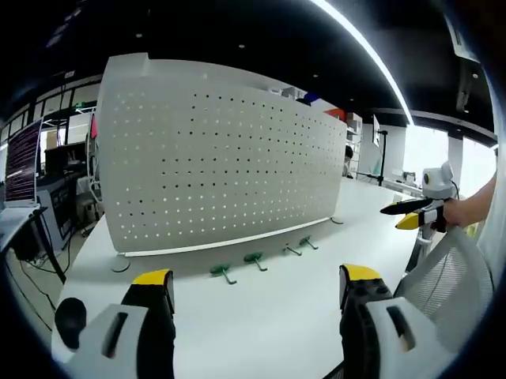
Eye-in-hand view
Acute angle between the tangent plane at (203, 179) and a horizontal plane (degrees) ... 90 degrees
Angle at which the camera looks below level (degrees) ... 15 degrees
